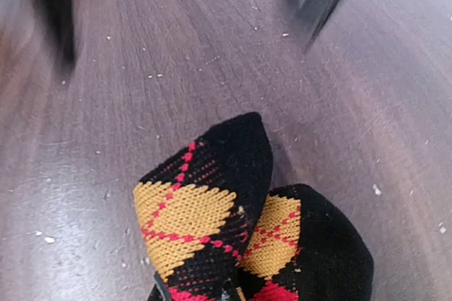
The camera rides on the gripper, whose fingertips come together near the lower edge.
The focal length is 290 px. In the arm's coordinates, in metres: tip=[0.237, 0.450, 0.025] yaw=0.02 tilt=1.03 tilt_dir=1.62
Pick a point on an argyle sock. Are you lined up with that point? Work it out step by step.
Argyle sock: at (199, 202)
Spot straight below the gripper: (194, 286)
Error right in the image ≈ 0.003 m
Error up in the image ≈ 0.021 m
Image right, in the arm's axes = (cos(yaw), sin(yaw)) = (cos(0.02), sin(0.02)) = (1.000, 0.020)
Image up, in the arm's axes = (-sin(yaw), cos(yaw)) = (-0.020, 1.000)
Move = error right × image right + error up × image up = 0.003 × (1.000, 0.020) + 0.021 × (-0.020, 1.000) = (0.003, 0.021) m
Target = tip + move = (0.237, 0.450) + (0.003, 0.021) = (0.240, 0.471) m
Length of the move = √(0.003² + 0.021²) = 0.021 m
Lined up (within 0.02 m)? 0.021 ≥ 0.02, so no
